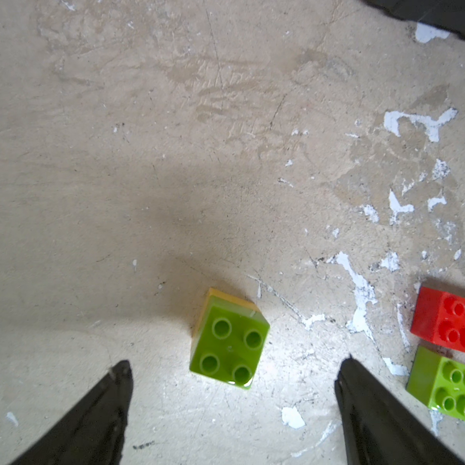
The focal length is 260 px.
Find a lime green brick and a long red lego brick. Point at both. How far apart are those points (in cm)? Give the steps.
Lime green brick: pixel (446, 384), depth ≈ 16.4 cm
Long red lego brick: pixel (457, 323), depth ≈ 16.6 cm
Gap across the image ≈ 3.6 cm
Depth gap = 16.6 - 16.4 = 0.2 cm
Straight-line distance = sqrt(gap across the image^2 + depth gap^2) = sqrt(3.6^2 + 0.2^2) = 3.6 cm
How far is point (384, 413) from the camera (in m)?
0.071
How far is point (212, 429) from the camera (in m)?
0.161
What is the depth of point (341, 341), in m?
0.175
